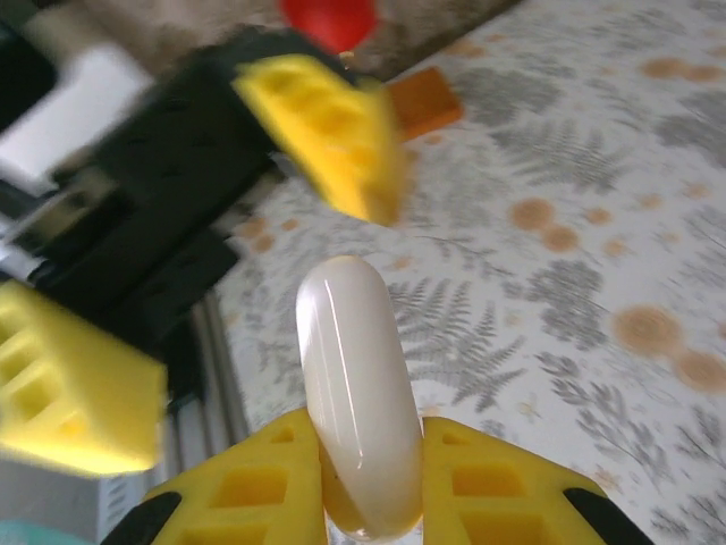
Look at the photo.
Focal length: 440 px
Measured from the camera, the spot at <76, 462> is 3.9in away.
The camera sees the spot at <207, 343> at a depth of 18.4in.
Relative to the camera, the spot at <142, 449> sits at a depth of 4.2in.
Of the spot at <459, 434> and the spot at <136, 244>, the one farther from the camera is the spot at <136, 244>.
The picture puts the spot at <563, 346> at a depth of 13.1in.
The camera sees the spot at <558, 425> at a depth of 11.8in.
